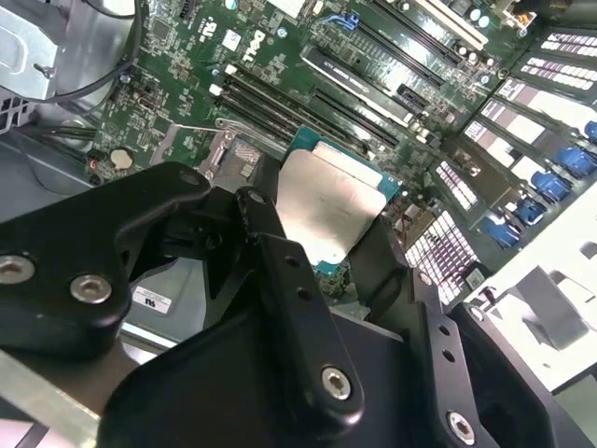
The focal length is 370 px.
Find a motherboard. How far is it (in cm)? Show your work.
Location: (386, 77)
Edges: (112, 95), (489, 95)
Size in pixels = 489 - 112 = 377 px
Actual size: about 33.2 cm
Distance from the camera = focal length * actual size / size in pixels = 370 * 33.2 / 377 = 32.6 cm
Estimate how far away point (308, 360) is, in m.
0.06
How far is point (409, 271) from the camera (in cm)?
12.1
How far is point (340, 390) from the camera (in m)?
0.06
